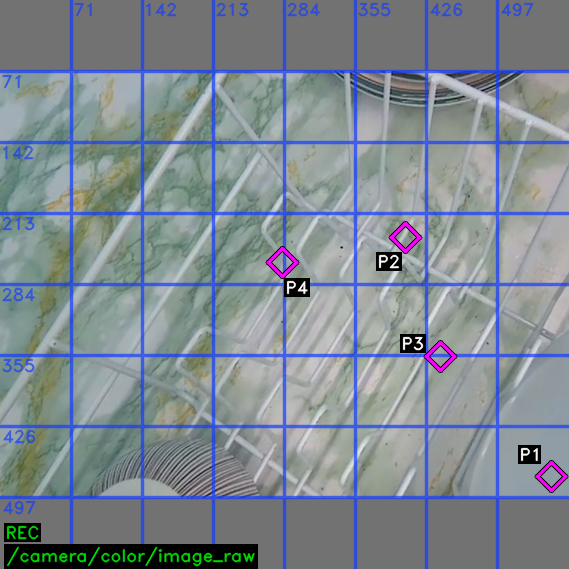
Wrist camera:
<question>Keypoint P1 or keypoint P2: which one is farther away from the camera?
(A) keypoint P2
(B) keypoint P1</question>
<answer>A</answer>
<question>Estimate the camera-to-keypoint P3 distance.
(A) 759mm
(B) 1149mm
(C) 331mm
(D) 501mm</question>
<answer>C</answer>
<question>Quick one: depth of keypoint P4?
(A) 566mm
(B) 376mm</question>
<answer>B</answer>
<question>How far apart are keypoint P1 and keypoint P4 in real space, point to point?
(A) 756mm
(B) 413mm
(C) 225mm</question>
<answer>C</answer>
